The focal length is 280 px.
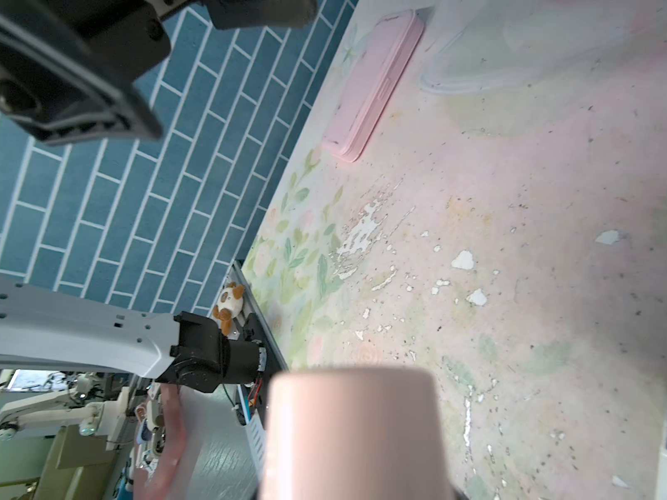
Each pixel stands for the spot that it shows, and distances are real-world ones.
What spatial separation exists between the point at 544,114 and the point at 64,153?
2.288ft

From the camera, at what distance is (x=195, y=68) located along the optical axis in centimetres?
55.5

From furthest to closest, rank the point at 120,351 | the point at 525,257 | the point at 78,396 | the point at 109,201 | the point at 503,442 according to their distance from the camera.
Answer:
1. the point at 78,396
2. the point at 109,201
3. the point at 120,351
4. the point at 525,257
5. the point at 503,442

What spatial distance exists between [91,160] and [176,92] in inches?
7.37

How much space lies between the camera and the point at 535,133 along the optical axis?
0.24 metres

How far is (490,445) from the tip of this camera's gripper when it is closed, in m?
0.17

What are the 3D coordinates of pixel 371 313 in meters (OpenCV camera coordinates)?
(0.046, 0.070, 0.324)

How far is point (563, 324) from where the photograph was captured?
18.5cm

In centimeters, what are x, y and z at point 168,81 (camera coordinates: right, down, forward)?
(-29.8, -28.7, 54.5)

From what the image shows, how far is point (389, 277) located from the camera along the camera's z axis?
1.044 ft

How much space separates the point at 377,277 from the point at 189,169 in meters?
0.48

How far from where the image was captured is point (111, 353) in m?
0.31

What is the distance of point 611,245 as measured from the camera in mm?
178

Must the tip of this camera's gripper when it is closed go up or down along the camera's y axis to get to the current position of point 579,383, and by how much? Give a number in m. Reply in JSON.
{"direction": "down", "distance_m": 0.027}

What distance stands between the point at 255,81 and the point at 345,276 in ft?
1.51

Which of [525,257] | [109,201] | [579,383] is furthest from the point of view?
[109,201]

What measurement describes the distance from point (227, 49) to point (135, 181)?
0.977ft

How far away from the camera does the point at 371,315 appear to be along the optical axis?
32.3 centimetres

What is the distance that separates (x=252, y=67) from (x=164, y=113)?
190 mm

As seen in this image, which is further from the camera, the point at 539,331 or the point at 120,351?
the point at 120,351

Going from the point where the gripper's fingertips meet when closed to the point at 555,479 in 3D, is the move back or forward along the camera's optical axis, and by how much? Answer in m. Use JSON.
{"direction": "forward", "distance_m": 0.073}

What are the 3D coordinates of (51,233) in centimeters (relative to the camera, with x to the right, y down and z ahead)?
(-51.0, -2.7, 54.6)

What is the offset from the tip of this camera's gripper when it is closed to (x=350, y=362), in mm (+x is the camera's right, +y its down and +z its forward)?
(17, 71, 236)

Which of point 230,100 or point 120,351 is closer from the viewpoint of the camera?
point 120,351

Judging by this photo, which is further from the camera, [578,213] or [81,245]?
[81,245]

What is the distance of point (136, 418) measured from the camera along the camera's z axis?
1.09 meters

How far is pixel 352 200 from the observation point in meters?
0.41
